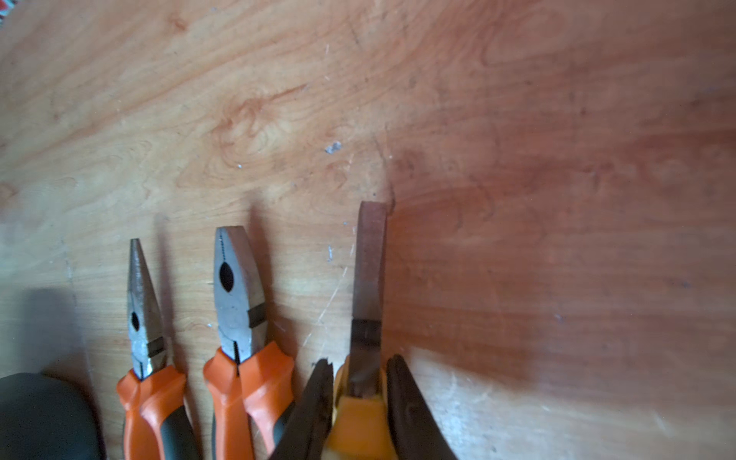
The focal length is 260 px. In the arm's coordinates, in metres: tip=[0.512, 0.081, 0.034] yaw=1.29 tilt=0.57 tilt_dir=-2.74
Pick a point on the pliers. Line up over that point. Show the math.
Pliers: at (157, 428)
Going straight down, the gripper lands at: (376, 350)
Error right in the picture ~ -0.125 m
Error up in the picture ~ -0.059 m
Picture right, in the arm's axes = (cos(yaw), sin(yaw)) = (cos(1.29), sin(1.29)) = (0.277, 0.961)
Picture up, in the arm's axes = (-sin(yaw), cos(yaw)) = (-0.961, 0.277)
Move = error right * picture right + error up * picture up = -0.125 * (0.277, 0.961) + (-0.059) * (-0.961, 0.277) = (0.022, -0.136) m
New position = tip + move = (0.512, 0.081) + (0.022, -0.136) = (0.534, -0.055) m
Distance to move = sqrt(0.022**2 + (-0.136)**2) = 0.138 m
Lined up already (within 0.02 m)? 0.138 >= 0.02, so no
